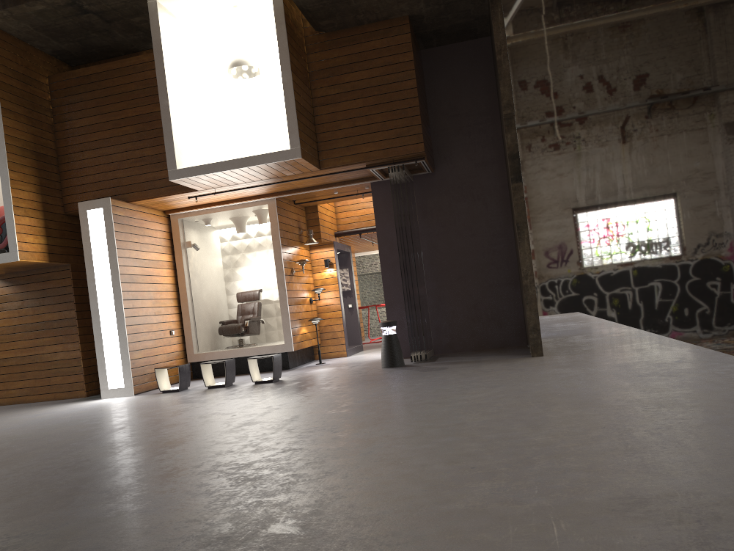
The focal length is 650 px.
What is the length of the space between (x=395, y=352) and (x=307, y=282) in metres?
3.59

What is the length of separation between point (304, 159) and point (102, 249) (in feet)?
11.8

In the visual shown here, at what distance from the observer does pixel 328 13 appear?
9315 mm

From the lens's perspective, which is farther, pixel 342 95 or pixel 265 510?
pixel 342 95

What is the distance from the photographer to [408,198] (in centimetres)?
990

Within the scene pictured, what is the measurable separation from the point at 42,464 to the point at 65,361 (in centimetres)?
627

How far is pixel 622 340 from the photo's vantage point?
9505mm

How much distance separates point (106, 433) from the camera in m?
6.23

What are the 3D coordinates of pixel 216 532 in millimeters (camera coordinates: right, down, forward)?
(-667, 1138, 2826)

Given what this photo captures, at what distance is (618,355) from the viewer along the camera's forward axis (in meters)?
7.66

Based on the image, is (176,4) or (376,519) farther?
(176,4)

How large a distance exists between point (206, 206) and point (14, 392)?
453 cm

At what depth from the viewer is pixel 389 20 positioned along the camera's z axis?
383 inches

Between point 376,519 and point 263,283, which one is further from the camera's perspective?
point 263,283

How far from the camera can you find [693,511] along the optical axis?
2409 millimetres

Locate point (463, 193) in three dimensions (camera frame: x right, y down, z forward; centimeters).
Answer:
(159, -135, 1084)

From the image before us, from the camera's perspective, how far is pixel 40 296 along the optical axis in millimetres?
10872

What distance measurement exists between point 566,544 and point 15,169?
10.0 metres

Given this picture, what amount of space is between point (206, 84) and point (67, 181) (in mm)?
2795

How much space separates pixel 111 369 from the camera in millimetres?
10025

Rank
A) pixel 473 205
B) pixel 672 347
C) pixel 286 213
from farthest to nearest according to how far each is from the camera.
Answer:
pixel 286 213 > pixel 473 205 > pixel 672 347

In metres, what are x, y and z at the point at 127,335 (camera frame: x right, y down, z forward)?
(-3.70, 0.93, 10.02)

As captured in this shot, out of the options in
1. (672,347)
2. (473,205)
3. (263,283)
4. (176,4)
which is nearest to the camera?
(672,347)
